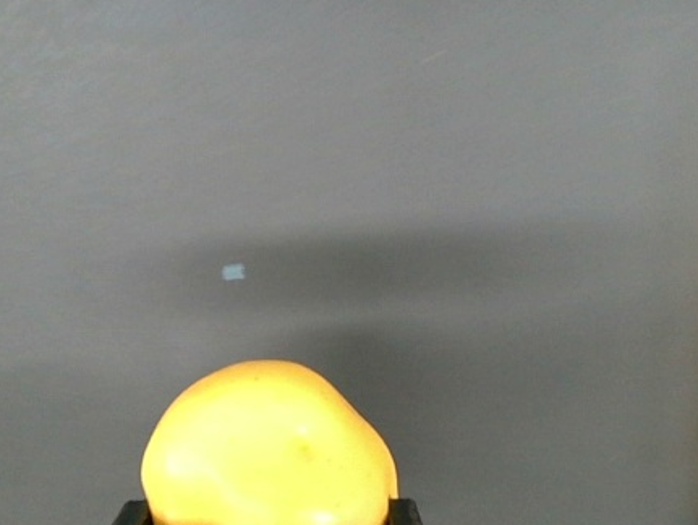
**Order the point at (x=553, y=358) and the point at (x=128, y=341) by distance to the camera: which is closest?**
the point at (x=128, y=341)

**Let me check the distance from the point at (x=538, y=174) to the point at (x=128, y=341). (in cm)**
19.6 centimetres

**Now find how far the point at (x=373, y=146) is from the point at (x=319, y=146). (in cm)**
2.3 centimetres

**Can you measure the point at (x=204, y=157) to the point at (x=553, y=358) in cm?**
18.9 centimetres

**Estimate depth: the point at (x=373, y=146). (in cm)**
27.3 centimetres

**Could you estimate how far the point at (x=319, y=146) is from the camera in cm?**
26.8 centimetres

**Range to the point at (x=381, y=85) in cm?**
26.9 centimetres

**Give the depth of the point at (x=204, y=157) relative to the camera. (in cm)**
26.0 centimetres

